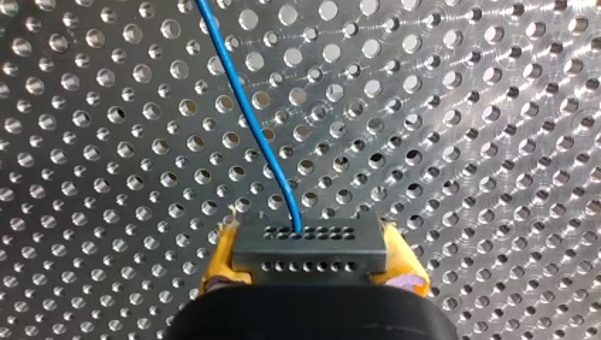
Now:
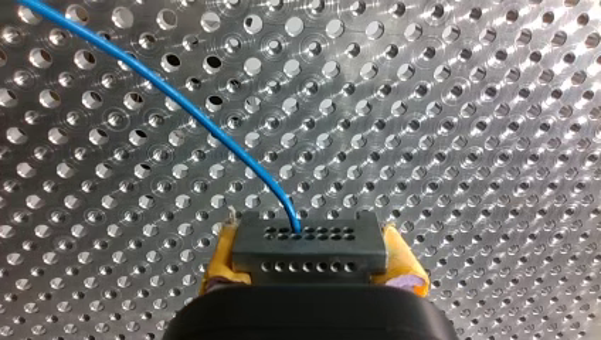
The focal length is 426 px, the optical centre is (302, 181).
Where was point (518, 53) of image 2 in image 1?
out of view
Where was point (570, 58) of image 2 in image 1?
out of view
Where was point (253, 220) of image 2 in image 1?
on the gripper
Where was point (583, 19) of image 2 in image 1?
out of view
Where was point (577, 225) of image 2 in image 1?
out of view
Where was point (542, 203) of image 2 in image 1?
out of view
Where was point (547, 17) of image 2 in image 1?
out of view
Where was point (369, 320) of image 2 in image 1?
on the gripper
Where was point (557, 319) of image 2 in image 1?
out of view
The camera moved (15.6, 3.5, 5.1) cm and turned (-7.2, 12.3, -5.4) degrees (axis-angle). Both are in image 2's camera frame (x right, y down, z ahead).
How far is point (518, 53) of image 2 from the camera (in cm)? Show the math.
Same point in image 1: out of view, so can't triangulate
Estimated depth ≈ 22.9 cm
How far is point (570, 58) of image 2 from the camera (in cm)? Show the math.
Same point in image 1: out of view, so can't triangulate
Estimated depth ≈ 23.4 cm
